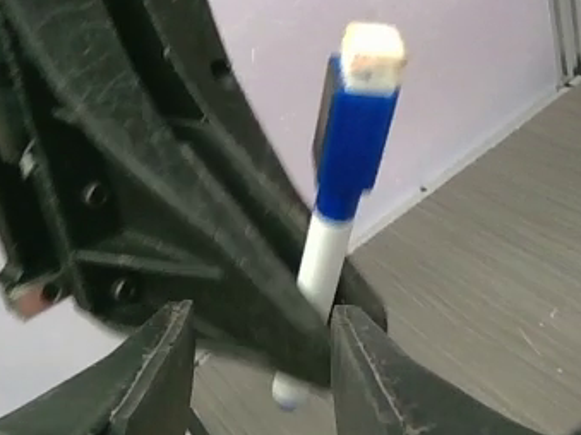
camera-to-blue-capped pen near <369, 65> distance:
115 mm.
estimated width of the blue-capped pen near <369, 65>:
11 mm.
